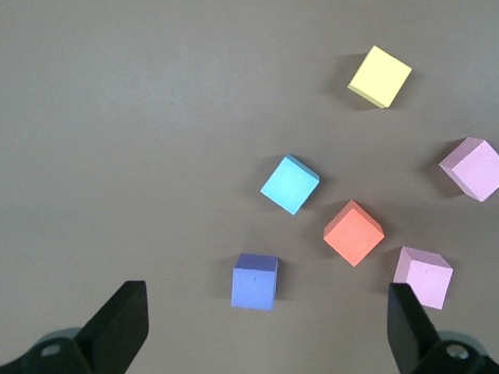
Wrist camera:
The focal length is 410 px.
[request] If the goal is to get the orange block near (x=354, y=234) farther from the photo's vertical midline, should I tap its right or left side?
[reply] left
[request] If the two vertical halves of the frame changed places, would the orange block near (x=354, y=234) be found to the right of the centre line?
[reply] no
